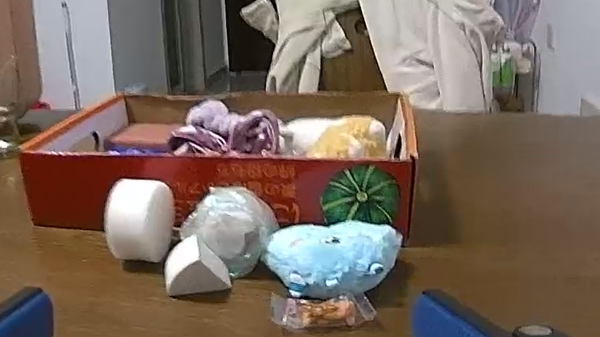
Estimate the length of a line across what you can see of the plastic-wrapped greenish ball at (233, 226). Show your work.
True size ≈ 5.4 cm
Opposite edges: (200, 202), (263, 249)
Size in pixels = √((263 - 200)² + (249 - 202)²) = 79 px
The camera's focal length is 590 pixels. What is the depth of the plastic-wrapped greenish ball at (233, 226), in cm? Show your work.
Depth = focal length · true size / size in pixels = 590 · 5.4 / 79 = 40.3 cm
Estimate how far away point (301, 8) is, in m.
1.33
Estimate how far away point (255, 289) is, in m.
0.39
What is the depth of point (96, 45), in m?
3.05
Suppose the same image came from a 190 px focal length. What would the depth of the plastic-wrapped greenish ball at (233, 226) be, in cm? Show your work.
Depth = focal length · true size / size in pixels = 190 · 5.4 / 79 = 13.0 cm
